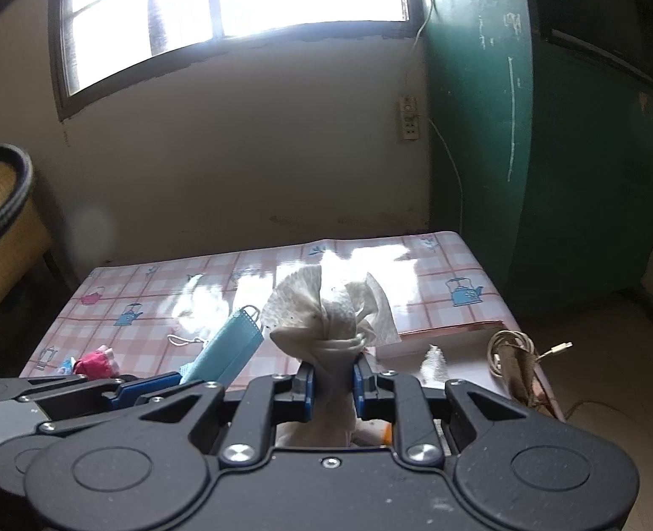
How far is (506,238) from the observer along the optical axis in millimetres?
707

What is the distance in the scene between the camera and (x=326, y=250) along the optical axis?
1.991 feet

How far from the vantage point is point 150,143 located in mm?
988

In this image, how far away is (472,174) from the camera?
836 millimetres

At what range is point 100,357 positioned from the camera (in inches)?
14.83

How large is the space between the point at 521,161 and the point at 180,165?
3.602 feet

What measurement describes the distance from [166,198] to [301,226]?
0.559m

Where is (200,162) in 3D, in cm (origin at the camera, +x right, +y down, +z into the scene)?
(-46.4, -38.8, 106.2)

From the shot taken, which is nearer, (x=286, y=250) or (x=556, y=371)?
(x=286, y=250)

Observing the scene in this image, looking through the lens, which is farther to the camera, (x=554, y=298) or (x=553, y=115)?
(x=554, y=298)

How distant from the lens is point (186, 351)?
427mm

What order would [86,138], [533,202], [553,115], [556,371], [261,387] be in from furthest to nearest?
1. [86,138]
2. [556,371]
3. [533,202]
4. [553,115]
5. [261,387]

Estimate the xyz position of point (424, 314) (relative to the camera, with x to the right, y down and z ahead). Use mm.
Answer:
(142, 69, 436)

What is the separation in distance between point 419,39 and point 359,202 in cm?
69.5

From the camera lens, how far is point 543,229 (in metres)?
0.648

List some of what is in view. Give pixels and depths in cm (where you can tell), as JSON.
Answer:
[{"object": "coiled cable", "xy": [516, 348]}, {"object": "crumpled white tissue", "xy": [330, 315], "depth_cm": 12.6}, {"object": "white box", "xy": [448, 340], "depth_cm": 36.3}, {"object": "green door", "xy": [583, 158], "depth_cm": 54.0}]

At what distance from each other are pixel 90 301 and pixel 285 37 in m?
0.989

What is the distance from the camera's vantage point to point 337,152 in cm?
110.7
